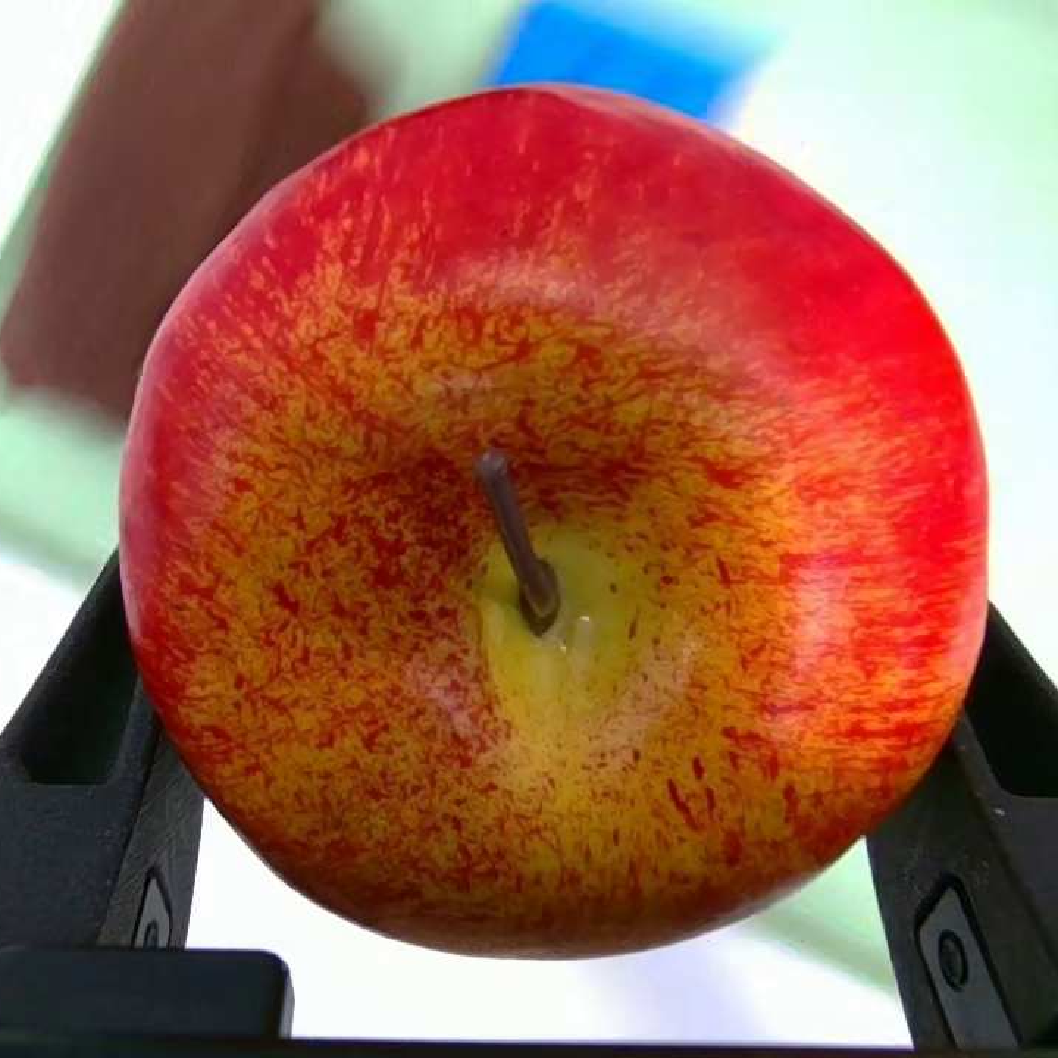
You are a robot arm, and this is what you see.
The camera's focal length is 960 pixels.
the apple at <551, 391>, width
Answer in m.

Around 0.068m, I'd say.

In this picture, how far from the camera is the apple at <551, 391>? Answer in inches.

About 2.7in.

